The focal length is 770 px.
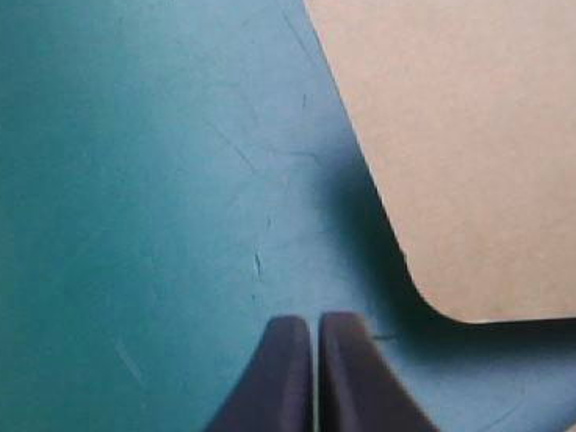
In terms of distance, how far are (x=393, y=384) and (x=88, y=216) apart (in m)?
0.212

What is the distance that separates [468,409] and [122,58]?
188mm

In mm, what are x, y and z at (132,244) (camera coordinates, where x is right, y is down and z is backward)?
(-56, 10, -283)

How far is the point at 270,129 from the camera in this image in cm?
29.8

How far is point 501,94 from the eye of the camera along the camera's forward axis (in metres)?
0.212

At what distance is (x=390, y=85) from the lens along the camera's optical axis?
22.3 centimetres

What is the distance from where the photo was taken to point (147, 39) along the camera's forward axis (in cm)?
31.7

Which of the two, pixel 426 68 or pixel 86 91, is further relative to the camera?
pixel 86 91

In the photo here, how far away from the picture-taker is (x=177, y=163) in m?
0.294

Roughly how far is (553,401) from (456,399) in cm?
3.1

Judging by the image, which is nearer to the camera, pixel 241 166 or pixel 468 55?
pixel 468 55

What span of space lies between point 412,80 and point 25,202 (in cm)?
15.5

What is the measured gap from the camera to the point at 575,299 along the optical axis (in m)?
0.211

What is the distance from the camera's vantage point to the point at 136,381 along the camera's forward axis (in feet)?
0.869

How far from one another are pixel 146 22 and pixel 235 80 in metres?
0.048

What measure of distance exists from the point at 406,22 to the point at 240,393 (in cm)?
15.3

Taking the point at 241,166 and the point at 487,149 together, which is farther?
the point at 241,166

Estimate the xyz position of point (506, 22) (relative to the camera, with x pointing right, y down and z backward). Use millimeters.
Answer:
(60, -53, -210)

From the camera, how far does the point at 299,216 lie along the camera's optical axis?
284 millimetres

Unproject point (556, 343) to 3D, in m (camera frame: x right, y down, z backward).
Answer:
(0.090, 0.043, -0.262)

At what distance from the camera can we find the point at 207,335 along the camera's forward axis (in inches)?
10.60
